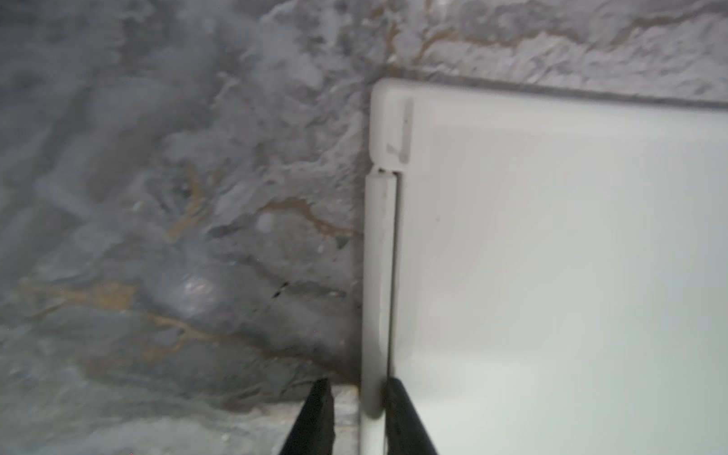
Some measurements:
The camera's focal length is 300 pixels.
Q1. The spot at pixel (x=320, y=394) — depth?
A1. 8.6 cm.

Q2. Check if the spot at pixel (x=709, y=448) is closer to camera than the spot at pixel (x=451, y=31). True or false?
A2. False.

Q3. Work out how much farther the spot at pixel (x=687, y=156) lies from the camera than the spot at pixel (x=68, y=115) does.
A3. 2.8 cm.

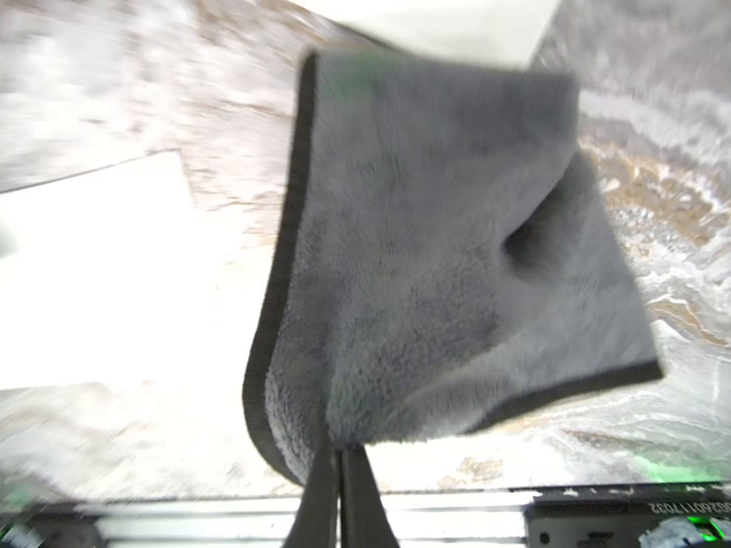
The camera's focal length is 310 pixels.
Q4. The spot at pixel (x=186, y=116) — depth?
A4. 19.0 cm.

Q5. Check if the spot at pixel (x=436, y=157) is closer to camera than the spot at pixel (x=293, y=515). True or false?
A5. True.

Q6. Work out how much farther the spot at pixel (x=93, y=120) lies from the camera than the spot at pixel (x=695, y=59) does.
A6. 3.7 cm.

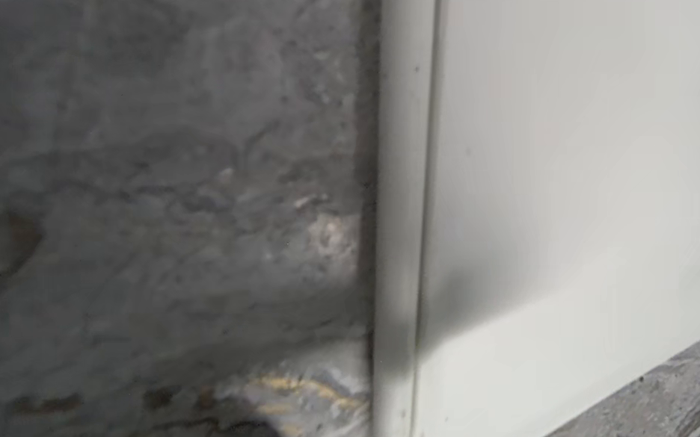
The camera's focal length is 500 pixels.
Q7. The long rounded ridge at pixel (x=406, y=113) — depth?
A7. 8.3 cm.

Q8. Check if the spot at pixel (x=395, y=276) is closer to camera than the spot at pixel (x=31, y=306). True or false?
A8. False.

